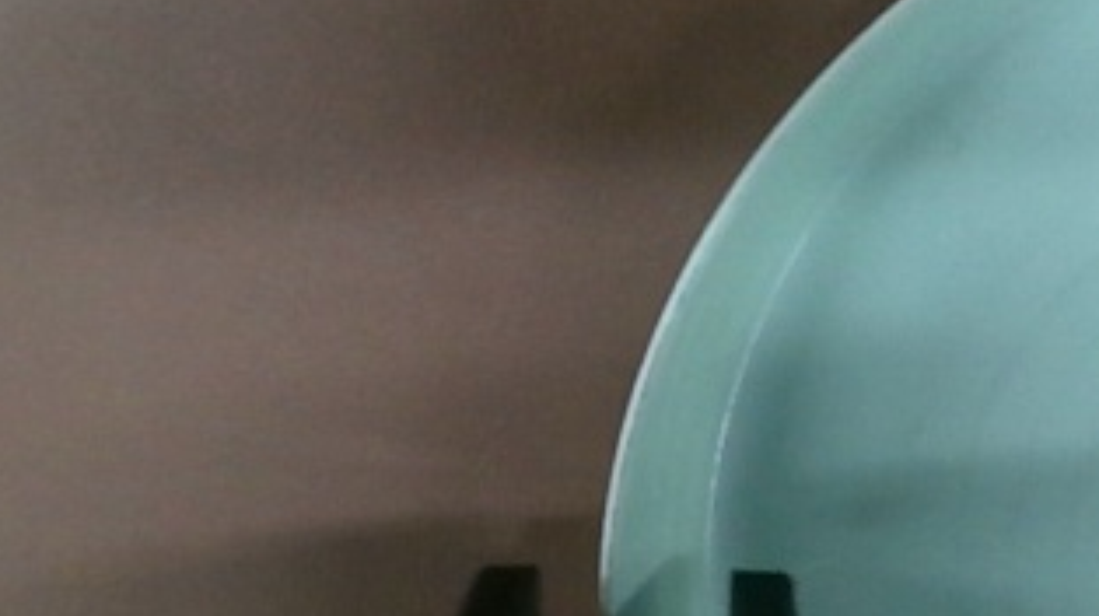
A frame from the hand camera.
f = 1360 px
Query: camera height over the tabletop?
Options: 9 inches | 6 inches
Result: 6 inches
